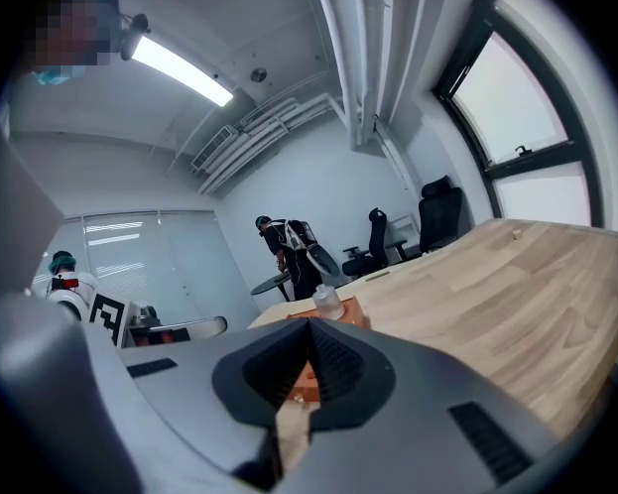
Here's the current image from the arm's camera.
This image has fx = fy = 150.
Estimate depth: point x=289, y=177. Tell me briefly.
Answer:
The camera sees point x=289, y=177 at a depth of 2.29 meters.
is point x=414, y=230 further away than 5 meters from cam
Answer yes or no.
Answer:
no
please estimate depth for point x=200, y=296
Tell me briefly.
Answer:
The distance between the lens and point x=200, y=296 is 1.84 meters.
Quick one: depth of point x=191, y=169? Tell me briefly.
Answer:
In camera coordinates, point x=191, y=169 has a depth of 2.23 meters.
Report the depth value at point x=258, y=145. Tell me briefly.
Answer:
The estimated depth of point x=258, y=145 from the camera is 2.00 meters.
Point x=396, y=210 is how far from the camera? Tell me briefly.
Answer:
The estimated depth of point x=396, y=210 from the camera is 1.92 meters.
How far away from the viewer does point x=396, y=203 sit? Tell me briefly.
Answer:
The range from the camera to point x=396, y=203 is 1.91 meters.
